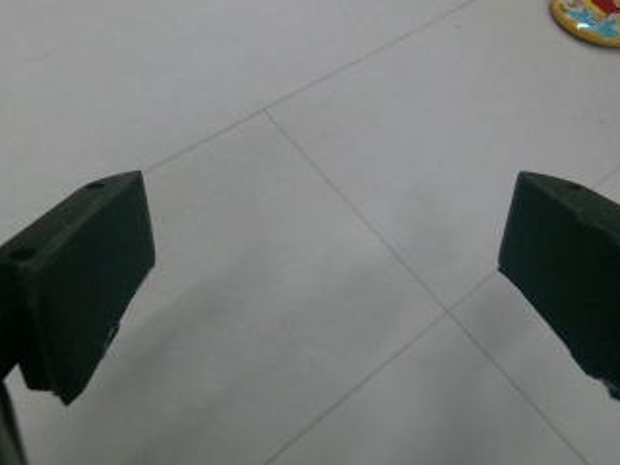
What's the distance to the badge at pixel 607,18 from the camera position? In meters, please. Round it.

0.18

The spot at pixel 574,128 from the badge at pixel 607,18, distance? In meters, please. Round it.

0.06

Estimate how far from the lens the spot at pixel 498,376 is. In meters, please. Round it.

0.11

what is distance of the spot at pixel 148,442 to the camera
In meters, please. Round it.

0.10

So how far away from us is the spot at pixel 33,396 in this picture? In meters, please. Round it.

0.10

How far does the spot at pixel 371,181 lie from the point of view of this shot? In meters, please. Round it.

0.14

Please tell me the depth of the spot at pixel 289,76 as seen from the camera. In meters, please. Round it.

0.16

